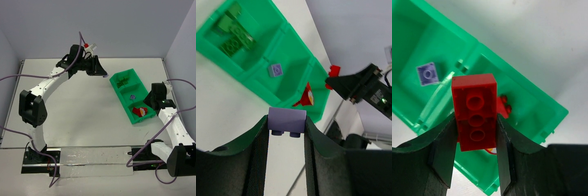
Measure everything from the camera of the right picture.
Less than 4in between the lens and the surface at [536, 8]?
No

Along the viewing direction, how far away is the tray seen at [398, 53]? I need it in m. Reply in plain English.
Looking through the camera, the tray seen at [398, 53] is about 0.230m away.

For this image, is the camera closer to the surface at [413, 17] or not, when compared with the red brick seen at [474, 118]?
No

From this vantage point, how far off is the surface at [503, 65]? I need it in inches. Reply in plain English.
Relative to the camera, the surface at [503, 65] sits at a depth of 6.3in.

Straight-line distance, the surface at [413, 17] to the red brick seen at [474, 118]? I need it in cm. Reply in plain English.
distance from the surface at [413, 17] to the red brick seen at [474, 118] is roughly 17.0cm

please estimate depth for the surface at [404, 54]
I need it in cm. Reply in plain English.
The surface at [404, 54] appears at a camera distance of 24.3cm.

